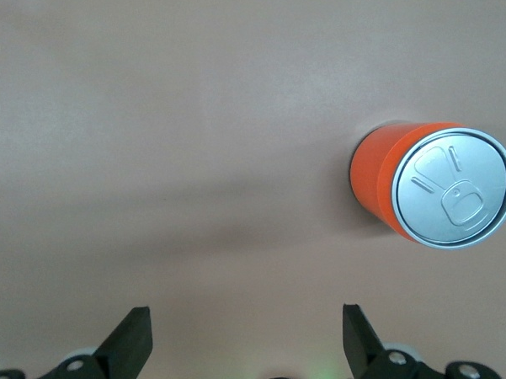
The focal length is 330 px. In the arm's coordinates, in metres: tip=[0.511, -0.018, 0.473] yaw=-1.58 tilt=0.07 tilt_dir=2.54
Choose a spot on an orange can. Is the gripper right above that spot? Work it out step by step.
Orange can: pixel (438, 181)
Where the gripper would land: (270, 179)
Gap right in the image ≈ 0.225 m
Gap up in the image ≈ 0.024 m
Image right, in the arm's axes = (cos(yaw), sin(yaw)) = (cos(-1.58), sin(-1.58)) = (-0.009, -1.000)
Image up, in the arm's axes = (-sin(yaw), cos(yaw)) = (1.000, -0.009)
Move = gap right × image right + gap up × image up = 0.225 × (-0.009, -1.000) + 0.024 × (1.000, -0.009) = (0.022, -0.225) m
New position = tip + move = (0.511, -0.018) + (0.022, -0.225) = (0.533, -0.243) m
Distance to move = √(0.022² + (-0.225)²) = 0.226 m
Lined up (within 0.02 m)? 0.226 ≥ 0.02, so no
